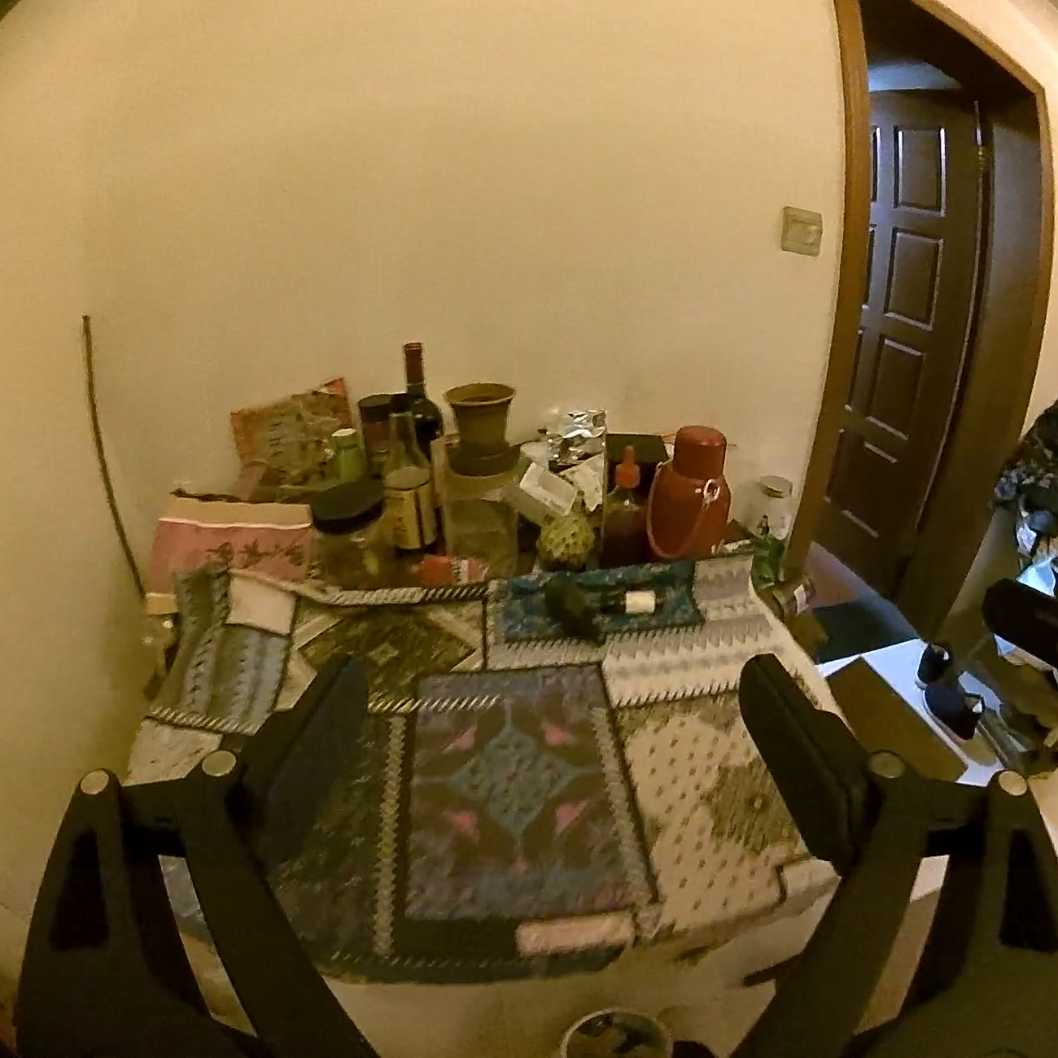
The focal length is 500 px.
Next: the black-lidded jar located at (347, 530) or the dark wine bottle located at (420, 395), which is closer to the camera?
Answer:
the black-lidded jar
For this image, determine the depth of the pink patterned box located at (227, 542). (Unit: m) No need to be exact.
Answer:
0.57 m
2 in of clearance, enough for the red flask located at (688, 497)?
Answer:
no
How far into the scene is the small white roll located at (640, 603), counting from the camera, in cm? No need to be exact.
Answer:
58 cm
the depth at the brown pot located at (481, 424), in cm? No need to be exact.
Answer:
56 cm
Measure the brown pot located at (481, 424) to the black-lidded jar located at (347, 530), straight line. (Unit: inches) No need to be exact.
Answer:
8 in
